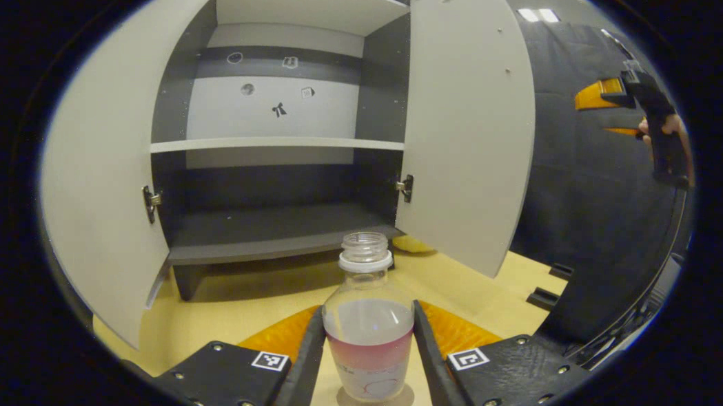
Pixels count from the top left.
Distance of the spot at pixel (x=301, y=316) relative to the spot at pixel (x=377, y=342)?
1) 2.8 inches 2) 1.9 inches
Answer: 2
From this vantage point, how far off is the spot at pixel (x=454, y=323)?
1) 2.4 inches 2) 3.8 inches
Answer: 2
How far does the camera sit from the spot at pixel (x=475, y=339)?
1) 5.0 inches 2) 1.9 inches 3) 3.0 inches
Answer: 3
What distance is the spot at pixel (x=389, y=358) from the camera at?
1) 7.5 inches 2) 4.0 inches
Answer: 2
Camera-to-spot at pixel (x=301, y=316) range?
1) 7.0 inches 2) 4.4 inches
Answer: 2
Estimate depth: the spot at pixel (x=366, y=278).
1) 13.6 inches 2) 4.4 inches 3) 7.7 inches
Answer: 2
